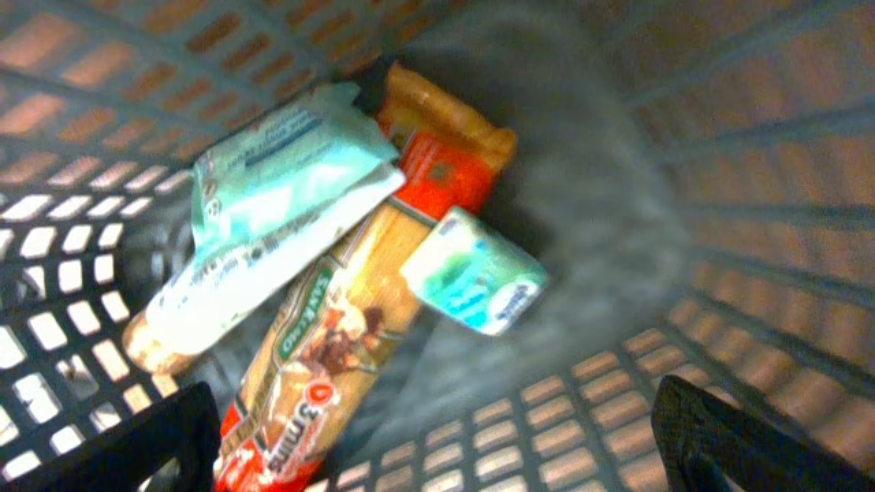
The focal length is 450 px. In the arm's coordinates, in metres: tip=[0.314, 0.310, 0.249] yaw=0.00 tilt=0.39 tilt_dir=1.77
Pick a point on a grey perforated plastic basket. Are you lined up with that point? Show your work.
Grey perforated plastic basket: at (685, 197)
Where the gripper would land: (461, 284)
Gap right in the image ≈ 0.131 m
Gap up in the image ≈ 0.051 m
Image right, in the arm's axes = (cos(yaw), sin(yaw)) = (cos(0.00), sin(0.00)) = (1.000, 0.000)
Image up, in the arm's axes = (-sin(yaw), cos(yaw)) = (0.000, 1.000)
Move = gap right * image right + gap up * image up = 0.131 * (1.000, 0.000) + 0.051 * (0.000, 1.000) = (0.131, 0.051) m
New position = tip + move = (0.314, 0.310) + (0.131, 0.051) = (0.445, 0.361) m
Length of the move = sqrt(0.131^2 + 0.051^2) = 0.141 m
Lined up (within 0.02 m)? 0.141 >= 0.02, so no
